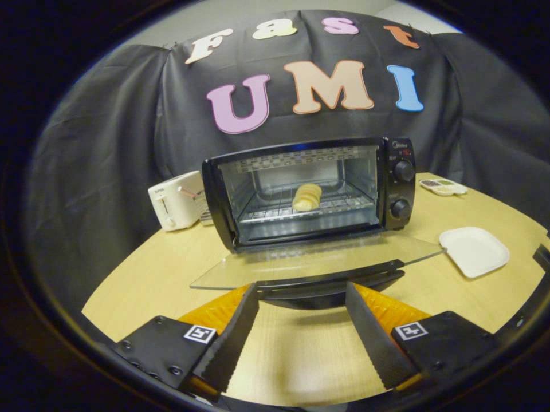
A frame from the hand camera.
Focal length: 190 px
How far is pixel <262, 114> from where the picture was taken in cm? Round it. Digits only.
70

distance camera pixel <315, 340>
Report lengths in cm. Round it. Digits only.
15

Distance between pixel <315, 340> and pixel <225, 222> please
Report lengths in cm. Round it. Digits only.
23

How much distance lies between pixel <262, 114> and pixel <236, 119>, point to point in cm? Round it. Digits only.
12

